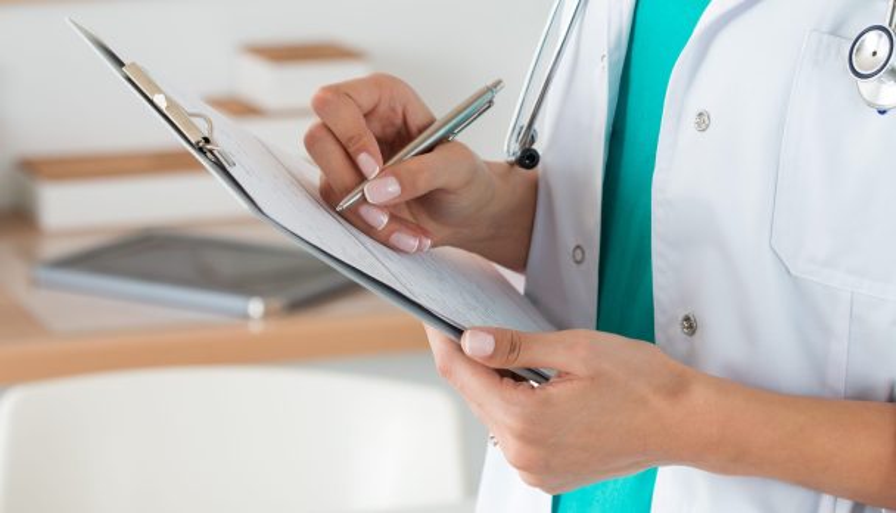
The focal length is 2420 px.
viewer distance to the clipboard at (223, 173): 121 centimetres
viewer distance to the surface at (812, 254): 130 centimetres
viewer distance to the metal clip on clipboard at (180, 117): 124 centimetres
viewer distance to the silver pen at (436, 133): 140 centimetres
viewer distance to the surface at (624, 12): 142 centimetres
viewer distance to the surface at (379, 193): 134 centimetres
